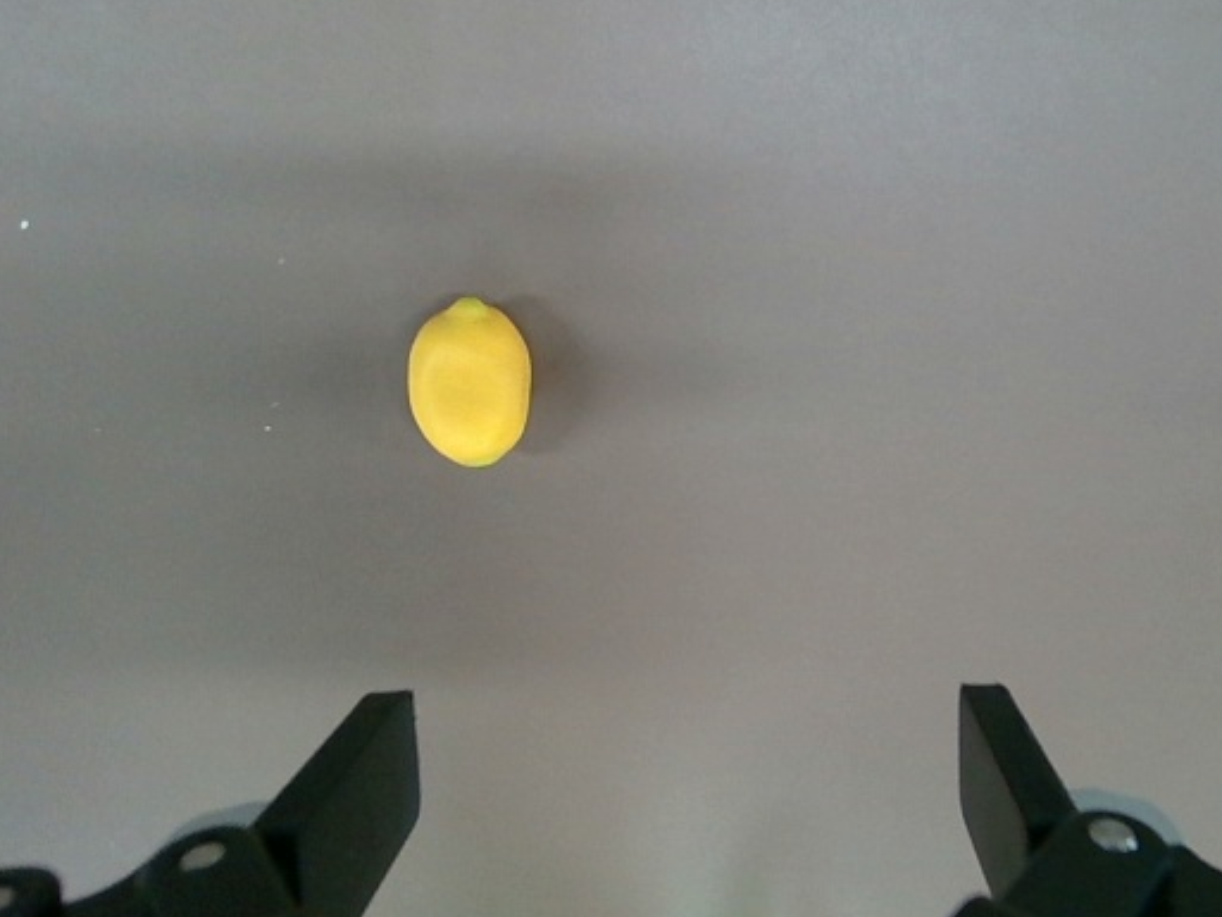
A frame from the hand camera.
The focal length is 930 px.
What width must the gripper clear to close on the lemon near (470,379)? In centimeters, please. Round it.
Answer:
6 centimetres.
